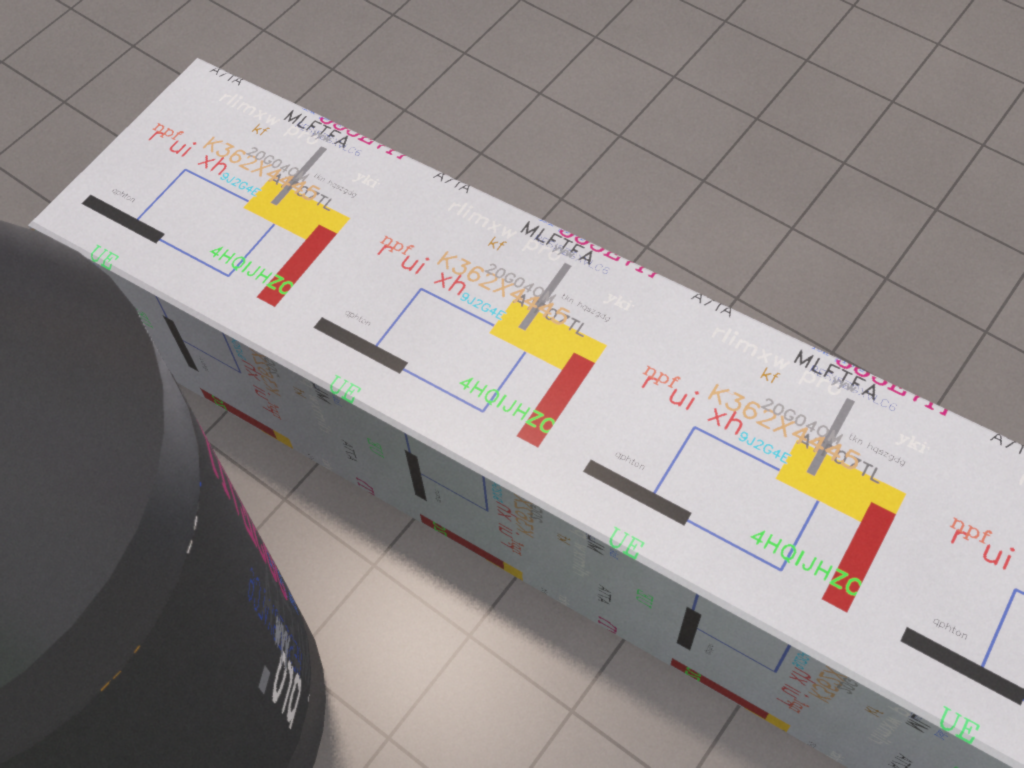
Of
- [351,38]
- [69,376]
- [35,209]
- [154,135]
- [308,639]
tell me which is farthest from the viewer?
[351,38]

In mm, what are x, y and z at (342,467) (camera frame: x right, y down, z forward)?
(-31, 15, 220)

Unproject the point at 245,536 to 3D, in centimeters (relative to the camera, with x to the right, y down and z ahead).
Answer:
(-3.4, 2.0, 15.4)

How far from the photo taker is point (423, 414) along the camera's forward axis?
188 mm

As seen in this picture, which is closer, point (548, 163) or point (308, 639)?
point (308, 639)

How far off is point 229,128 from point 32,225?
3.9cm

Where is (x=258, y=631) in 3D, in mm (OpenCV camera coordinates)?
(-34, 33, 157)

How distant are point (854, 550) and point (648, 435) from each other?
0.115 feet

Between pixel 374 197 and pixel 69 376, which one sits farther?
pixel 374 197

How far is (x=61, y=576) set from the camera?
108 mm

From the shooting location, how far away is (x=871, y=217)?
253 mm

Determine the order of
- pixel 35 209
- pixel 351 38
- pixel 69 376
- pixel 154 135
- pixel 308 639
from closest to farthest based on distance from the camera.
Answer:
1. pixel 69 376
2. pixel 308 639
3. pixel 154 135
4. pixel 35 209
5. pixel 351 38

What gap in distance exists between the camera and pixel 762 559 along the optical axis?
174 mm

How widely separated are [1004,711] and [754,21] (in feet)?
0.587

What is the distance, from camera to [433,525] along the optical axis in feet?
0.712

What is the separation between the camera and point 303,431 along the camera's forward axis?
8.51 inches

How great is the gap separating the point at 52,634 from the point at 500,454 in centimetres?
8.7

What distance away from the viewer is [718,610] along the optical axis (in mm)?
173

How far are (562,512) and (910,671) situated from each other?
5.4 centimetres

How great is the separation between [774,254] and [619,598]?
9.2 cm

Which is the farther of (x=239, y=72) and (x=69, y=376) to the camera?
(x=239, y=72)

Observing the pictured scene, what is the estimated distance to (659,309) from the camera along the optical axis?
0.197 m

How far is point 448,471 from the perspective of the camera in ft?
0.625
